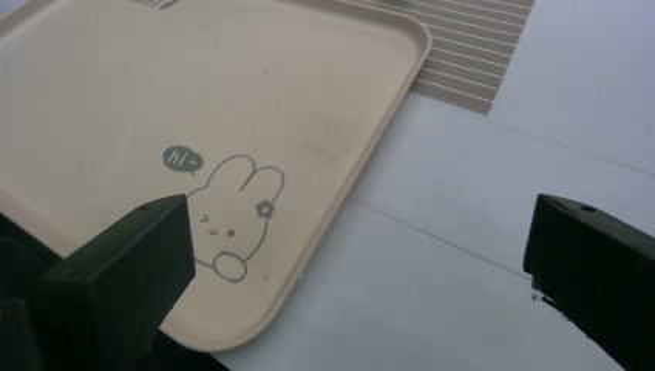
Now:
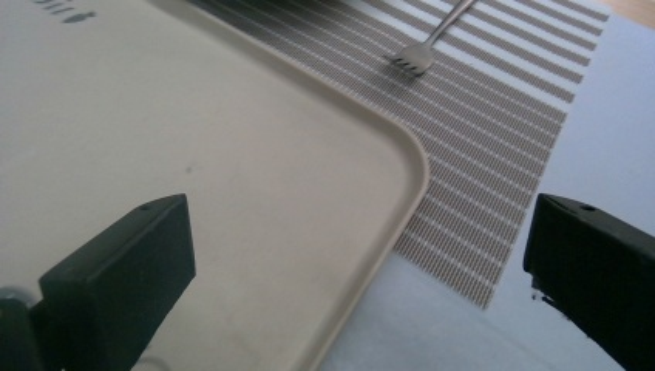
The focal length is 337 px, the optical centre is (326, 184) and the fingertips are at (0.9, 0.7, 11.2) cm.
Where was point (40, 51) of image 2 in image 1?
[150, 28]
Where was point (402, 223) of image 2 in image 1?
[411, 77]
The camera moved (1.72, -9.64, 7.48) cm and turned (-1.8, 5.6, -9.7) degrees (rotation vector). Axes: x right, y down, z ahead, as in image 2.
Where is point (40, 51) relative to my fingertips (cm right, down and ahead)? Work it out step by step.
In image 1: (150, 28)
Lens distortion: small
Corrected for the turn = (150, 28) rotated by (1.8, -5.6, 9.7) degrees = (135, -27)
Shift in x = 135 - 40 = 95 px
Pixels from centre = 135 - 326 = -191 px
Depth = (focal length · move right - pixels from centre · move ahead) / shift = (337 · 1.72 - (-191) · 7.48) / 95 = (579.64 - (-1428.68)) / 95 = 2008.32 / 95 = 21.1 cm
Right of the camera ≈ -18.1 cm
Down from the camera ≈ -8.5 cm
From the fingertips = (right, down, depth) - fingertips = (-18.1, -8.5, 21.1) - (0.9, 0.7, 11.2) = (-19.0, -9.2, 9.9) cm
Between the fingers? no
